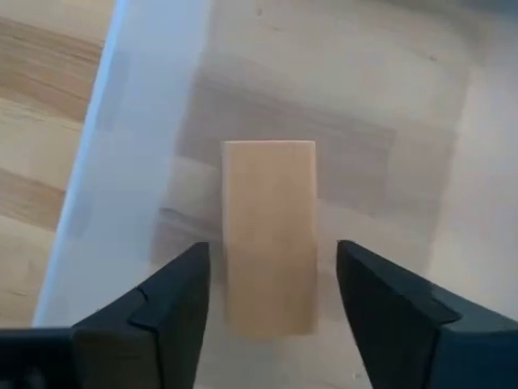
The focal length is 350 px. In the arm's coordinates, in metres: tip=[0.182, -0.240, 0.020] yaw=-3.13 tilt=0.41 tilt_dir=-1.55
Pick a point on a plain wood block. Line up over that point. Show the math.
Plain wood block: pixel (270, 168)
Where the gripper would land: (277, 254)
Offset right in the image ≈ -0.003 m
Offset up in the image ≈ 0.027 m
Image right, in the arm's axes = (cos(yaw), sin(yaw)) = (cos(-3.13), sin(-3.13)) = (-1.000, -0.012)
Image up, in the arm's axes = (-sin(yaw), cos(yaw)) = (0.012, -1.000)
Move = offset right * image right + offset up * image up = -0.003 * (-1.000, -0.012) + 0.027 * (0.012, -1.000) = (0.003, -0.027) m
Goal = tip + move = (0.182, -0.240) + (0.003, -0.027) = (0.185, -0.267) m
Distance to move = sqrt(0.003^2 + (-0.027)^2) = 0.027 m
Lined up to begin with (within 0.02 m)? 0.027 >= 0.02, so no
